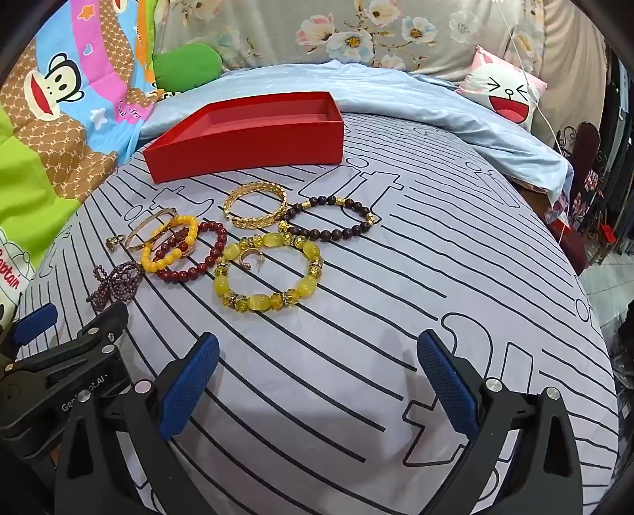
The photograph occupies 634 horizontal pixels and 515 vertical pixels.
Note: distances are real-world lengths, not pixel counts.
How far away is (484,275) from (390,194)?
0.114 metres

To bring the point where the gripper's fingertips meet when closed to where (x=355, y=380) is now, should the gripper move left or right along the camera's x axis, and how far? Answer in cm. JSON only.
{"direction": "right", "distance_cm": 1.8}

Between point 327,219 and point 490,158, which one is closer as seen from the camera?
point 327,219

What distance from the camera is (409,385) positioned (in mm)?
111

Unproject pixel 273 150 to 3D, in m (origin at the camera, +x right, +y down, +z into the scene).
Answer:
(-0.048, -0.124, 0.240)

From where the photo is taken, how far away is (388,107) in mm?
394

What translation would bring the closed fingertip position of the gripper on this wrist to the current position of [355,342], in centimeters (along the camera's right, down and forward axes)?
(1.9, 0.5, 0.0)

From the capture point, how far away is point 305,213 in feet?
0.663

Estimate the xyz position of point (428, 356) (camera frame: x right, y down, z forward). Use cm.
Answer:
(5.1, 4.1, 9.9)

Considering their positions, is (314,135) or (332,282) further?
(314,135)

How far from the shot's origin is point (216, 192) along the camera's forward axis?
0.227m

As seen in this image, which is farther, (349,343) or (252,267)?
(252,267)

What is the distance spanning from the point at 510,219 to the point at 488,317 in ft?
0.473

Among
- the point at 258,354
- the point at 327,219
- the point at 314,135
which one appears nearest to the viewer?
the point at 258,354

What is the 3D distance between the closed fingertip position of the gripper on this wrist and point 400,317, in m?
0.049

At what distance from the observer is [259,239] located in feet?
0.579

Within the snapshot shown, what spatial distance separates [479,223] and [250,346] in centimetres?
22.0

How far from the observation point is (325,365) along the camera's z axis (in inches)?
4.77

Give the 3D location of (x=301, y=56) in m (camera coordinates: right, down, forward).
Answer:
(-0.080, -0.997, 0.842)

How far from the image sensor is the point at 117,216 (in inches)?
8.48

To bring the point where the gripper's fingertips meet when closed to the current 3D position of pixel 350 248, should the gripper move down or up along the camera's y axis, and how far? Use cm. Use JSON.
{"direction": "up", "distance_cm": 5.0}

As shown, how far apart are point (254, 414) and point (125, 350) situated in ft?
0.326

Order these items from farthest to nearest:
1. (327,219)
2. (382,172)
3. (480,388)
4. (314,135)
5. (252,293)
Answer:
(382,172), (314,135), (327,219), (252,293), (480,388)

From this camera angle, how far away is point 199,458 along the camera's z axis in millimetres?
82

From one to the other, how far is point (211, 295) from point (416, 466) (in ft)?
0.512

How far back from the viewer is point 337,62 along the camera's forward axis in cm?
84.3

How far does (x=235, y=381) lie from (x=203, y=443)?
0.040m
